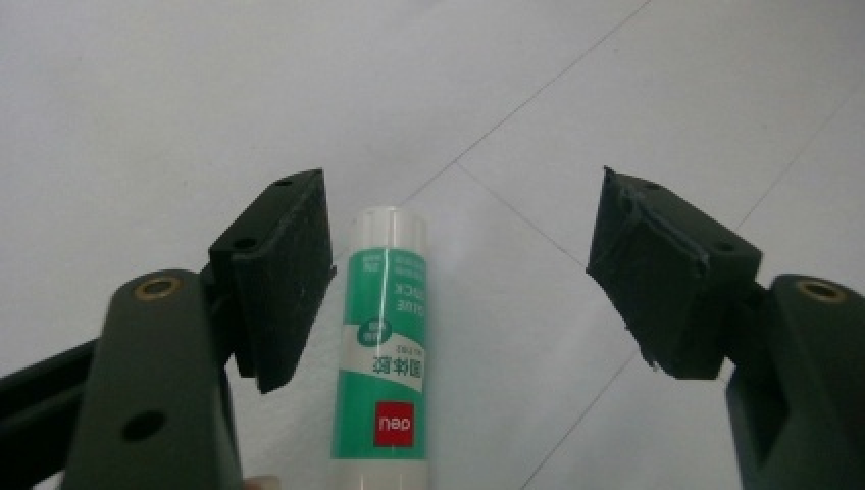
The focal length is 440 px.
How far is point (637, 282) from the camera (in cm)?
9.2
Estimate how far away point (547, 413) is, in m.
0.13
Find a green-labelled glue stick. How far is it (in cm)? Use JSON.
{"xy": [382, 346], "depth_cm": 11.8}
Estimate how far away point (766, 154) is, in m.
0.17
